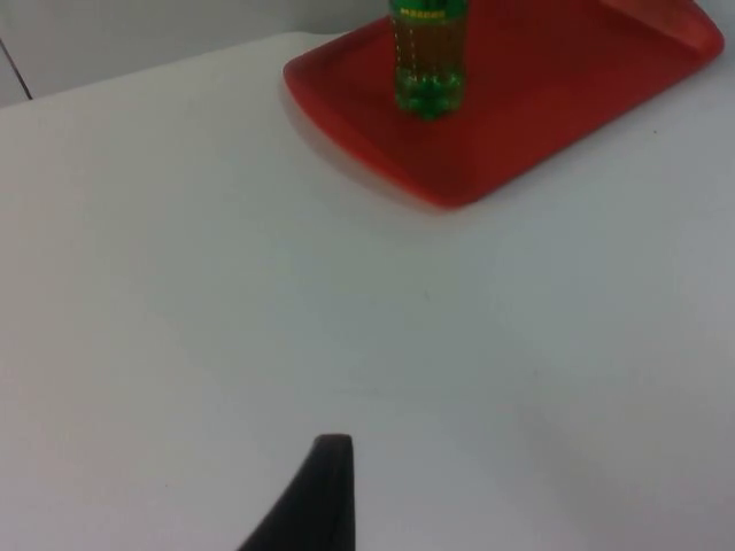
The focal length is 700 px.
measured depth of the tray at pixel [517, 127]: 61.7 cm
the point at [502, 484] depth (from camera): 41.0 cm
farther object (the point at [563, 203] | the point at [147, 416]): the point at [563, 203]
farther of the point at [46, 534] and the point at [574, 84]: the point at [574, 84]
the point at [619, 134] distance from viewpoint: 60.5 cm
the point at [172, 215] camera range: 57.9 cm
